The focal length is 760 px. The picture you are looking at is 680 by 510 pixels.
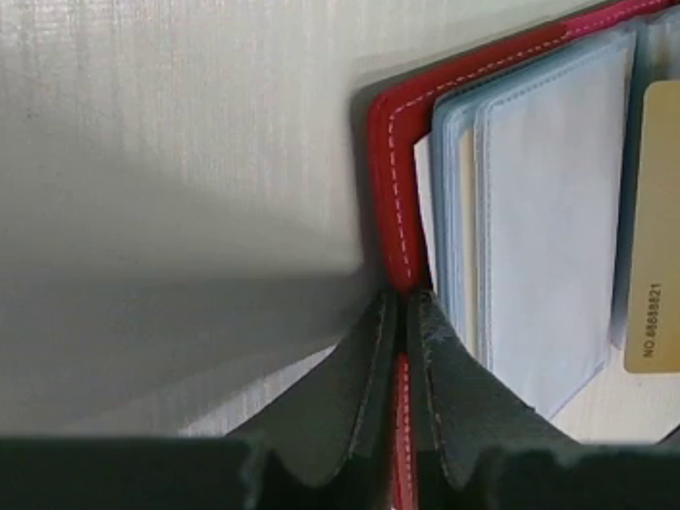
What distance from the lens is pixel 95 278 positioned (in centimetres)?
10.5

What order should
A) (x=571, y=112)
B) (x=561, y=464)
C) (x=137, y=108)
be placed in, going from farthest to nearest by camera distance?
(x=571, y=112) → (x=137, y=108) → (x=561, y=464)

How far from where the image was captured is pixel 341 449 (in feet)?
0.244

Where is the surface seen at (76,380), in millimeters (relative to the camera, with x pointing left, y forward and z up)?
(36, 109, -17)

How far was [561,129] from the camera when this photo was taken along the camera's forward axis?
15.5 cm

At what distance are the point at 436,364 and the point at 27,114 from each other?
60 mm

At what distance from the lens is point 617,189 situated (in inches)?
7.30

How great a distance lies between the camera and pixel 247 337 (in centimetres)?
12.3

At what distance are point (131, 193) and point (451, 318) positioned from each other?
67 mm

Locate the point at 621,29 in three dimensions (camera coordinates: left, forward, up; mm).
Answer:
(-64, 165, 51)

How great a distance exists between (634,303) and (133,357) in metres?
0.131

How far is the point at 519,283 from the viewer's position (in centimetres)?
16.0

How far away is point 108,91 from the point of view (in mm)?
97

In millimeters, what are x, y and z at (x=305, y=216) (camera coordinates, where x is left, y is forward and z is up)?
(5, 122, 6)

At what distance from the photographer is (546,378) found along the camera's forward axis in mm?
182

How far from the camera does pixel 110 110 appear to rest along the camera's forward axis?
0.320 ft

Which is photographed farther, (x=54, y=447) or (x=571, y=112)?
(x=571, y=112)

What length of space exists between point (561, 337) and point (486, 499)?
16.0 centimetres

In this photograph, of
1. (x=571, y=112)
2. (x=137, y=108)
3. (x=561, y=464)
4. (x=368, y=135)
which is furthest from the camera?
(x=571, y=112)

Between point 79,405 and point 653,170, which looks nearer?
point 79,405

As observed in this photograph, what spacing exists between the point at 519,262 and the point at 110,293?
0.086 meters

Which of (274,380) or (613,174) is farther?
(613,174)

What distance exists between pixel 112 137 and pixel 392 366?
0.160 feet
